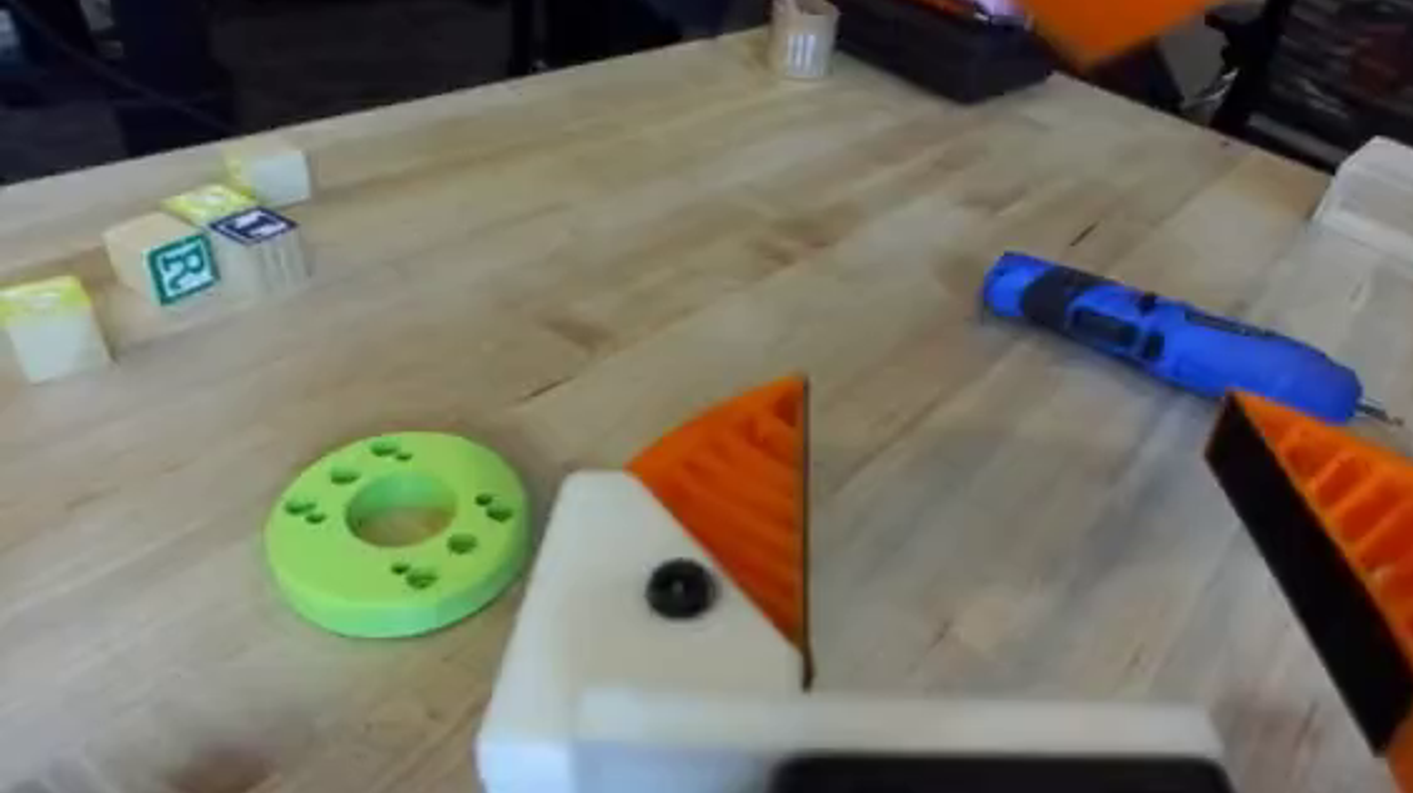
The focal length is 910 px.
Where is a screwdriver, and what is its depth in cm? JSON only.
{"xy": [1213, 355], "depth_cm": 49.8}
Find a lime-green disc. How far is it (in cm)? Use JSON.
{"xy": [370, 588], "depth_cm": 31.5}
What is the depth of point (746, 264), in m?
0.563
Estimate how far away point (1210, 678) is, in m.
0.367
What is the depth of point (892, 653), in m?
0.351
